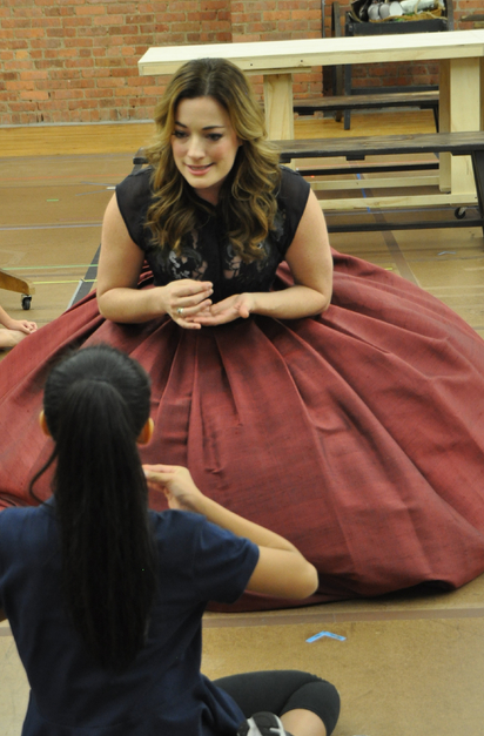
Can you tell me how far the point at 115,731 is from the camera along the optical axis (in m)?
1.43

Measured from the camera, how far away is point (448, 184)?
588cm

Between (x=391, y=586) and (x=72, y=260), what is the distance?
3.39 m

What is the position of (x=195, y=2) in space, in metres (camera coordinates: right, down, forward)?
(-0.40, -3.10, 9.08)

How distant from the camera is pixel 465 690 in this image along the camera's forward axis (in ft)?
6.37

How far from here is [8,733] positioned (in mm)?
1860

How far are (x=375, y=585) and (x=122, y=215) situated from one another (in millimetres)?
1023

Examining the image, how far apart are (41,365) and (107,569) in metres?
1.42

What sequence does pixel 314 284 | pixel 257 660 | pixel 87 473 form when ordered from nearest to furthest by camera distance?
pixel 87 473 < pixel 257 660 < pixel 314 284

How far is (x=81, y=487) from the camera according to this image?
1.27m

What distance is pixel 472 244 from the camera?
525 centimetres

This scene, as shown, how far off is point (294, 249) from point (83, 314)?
2.05ft

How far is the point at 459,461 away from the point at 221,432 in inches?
21.9

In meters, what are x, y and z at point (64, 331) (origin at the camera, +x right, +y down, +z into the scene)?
(-0.47, -0.10, 2.77)

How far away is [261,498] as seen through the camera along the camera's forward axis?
2242 millimetres

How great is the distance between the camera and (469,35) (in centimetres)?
548

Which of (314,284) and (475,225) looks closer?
(314,284)

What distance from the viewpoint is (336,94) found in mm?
8836

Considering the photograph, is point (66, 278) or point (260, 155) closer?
point (260, 155)

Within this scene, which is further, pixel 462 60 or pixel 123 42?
pixel 123 42

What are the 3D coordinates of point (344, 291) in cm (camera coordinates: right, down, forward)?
(26, -19, 270)

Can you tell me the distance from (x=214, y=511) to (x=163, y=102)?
1.15 metres

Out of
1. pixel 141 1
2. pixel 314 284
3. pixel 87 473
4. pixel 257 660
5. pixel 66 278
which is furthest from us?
pixel 141 1
